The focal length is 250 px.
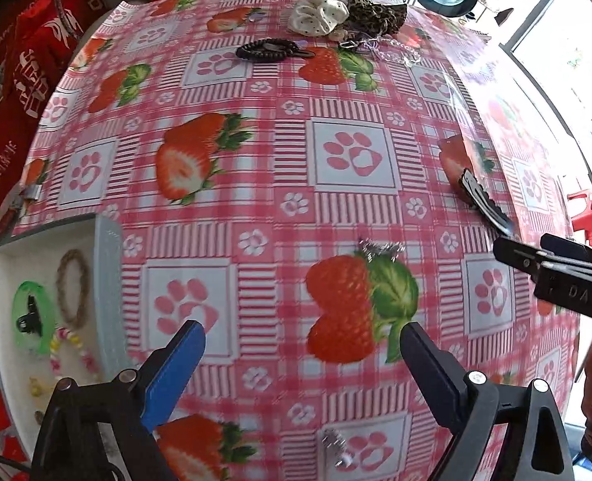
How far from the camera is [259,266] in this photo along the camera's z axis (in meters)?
0.17

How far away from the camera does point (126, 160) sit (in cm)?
18.5

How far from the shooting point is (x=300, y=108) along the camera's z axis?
0.20 m

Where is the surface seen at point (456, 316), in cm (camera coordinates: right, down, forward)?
(13.0, 6.0, 17.1)

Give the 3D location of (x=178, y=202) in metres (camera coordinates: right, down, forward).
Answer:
(-0.090, -0.029, 0.178)

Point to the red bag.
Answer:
[30, 74]

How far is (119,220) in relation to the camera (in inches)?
6.79

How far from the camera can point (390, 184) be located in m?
0.19

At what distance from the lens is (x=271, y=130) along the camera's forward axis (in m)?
0.20

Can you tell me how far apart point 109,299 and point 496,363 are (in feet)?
1.06

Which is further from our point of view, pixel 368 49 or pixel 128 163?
pixel 368 49

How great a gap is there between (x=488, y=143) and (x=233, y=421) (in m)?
0.37

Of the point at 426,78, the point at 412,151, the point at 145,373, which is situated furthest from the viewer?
the point at 426,78

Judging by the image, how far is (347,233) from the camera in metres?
0.18

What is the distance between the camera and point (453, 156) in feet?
0.68

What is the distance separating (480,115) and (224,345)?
1.214 ft

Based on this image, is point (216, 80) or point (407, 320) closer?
point (407, 320)

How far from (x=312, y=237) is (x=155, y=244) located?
0.386ft
